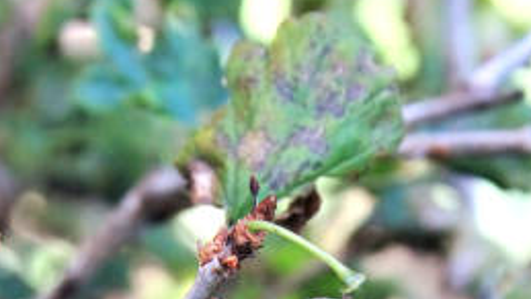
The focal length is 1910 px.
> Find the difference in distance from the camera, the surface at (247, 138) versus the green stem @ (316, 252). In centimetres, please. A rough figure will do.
3 centimeters
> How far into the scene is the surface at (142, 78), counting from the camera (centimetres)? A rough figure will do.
30 centimeters
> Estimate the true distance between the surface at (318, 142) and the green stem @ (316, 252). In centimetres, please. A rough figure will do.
4 centimeters
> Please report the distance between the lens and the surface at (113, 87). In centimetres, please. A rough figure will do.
30 centimeters
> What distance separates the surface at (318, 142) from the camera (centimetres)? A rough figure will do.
24 centimeters
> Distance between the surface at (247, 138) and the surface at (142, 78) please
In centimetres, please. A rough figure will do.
7 centimeters
